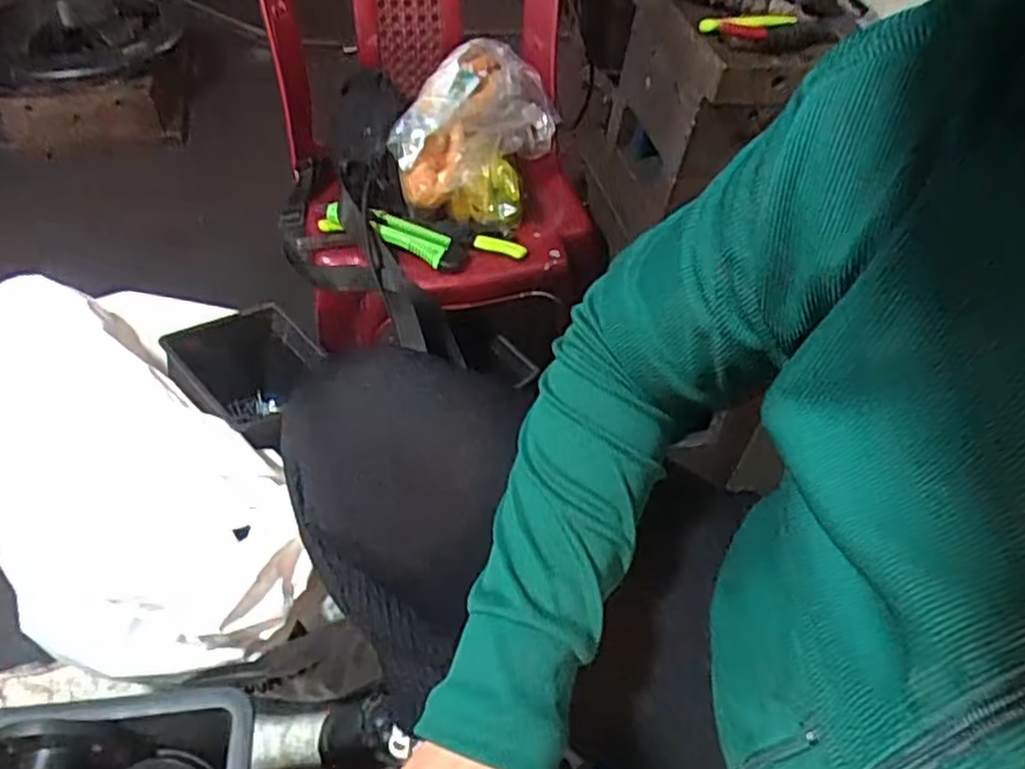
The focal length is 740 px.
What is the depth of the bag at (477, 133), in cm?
79.1
